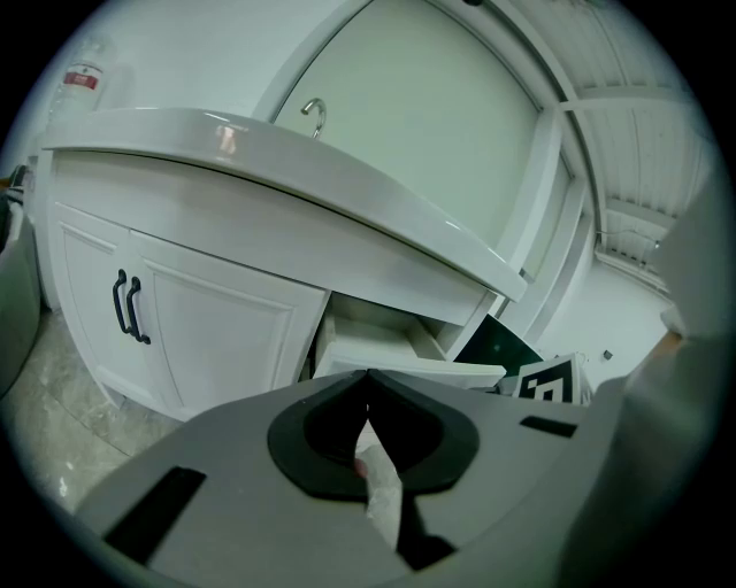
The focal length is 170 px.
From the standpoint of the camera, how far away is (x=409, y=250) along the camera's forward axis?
0.733ft

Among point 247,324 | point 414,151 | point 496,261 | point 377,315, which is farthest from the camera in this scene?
point 414,151

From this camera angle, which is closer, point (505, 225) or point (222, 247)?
point (222, 247)

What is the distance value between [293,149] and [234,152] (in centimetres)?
5.3

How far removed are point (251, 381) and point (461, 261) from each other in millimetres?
382

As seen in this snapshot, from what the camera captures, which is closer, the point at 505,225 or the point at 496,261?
the point at 496,261

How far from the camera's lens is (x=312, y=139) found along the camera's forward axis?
0.12 metres

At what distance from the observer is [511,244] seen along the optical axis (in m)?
0.97

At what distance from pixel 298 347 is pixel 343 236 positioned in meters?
0.17

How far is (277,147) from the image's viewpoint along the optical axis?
0.11 metres

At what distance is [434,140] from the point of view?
0.67 meters

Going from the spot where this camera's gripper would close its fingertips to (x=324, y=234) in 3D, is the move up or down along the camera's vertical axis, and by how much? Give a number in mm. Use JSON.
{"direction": "up", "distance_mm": 117}

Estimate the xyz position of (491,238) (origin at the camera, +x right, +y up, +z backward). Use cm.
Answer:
(86.5, 36.5, -101.5)

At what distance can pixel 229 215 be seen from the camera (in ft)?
0.49

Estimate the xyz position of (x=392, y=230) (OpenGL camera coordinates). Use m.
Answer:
(0.028, 0.063, -0.171)

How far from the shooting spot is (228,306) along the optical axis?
18.9 cm

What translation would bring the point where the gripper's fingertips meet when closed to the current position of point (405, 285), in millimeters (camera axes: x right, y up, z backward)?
(48, 62, -133)

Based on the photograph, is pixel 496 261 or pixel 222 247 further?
pixel 496 261

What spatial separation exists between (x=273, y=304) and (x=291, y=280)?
41mm

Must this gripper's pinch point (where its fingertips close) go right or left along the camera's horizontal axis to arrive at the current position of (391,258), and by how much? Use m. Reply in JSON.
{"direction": "right", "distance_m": 0.025}

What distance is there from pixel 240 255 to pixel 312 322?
0.404 ft

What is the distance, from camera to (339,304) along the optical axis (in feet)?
1.22

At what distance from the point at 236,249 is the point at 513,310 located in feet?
7.49

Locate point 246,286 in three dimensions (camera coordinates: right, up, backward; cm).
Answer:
(-14.4, 0.6, -18.7)

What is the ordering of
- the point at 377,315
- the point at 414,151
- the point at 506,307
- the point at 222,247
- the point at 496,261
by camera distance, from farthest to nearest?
the point at 506,307 > the point at 414,151 > the point at 377,315 > the point at 496,261 > the point at 222,247

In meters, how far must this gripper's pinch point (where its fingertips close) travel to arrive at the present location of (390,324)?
0.33

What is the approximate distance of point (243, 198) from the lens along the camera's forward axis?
147mm
